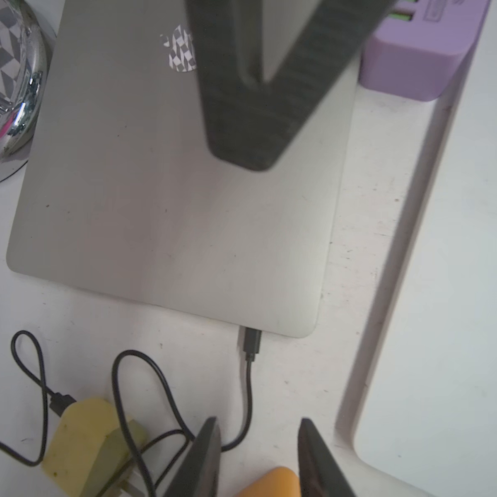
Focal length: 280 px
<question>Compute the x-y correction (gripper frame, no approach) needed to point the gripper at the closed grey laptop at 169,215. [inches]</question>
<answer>Left by 1.6 inches, up by 1.4 inches</answer>
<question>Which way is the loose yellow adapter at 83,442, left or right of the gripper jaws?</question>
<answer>Left</answer>
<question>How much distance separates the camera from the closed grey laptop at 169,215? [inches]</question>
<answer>Around 6.6 inches</answer>
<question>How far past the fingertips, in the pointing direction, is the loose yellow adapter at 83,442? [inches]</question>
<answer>Around 1.2 inches</answer>
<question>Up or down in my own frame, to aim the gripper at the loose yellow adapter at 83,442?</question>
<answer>Down</answer>
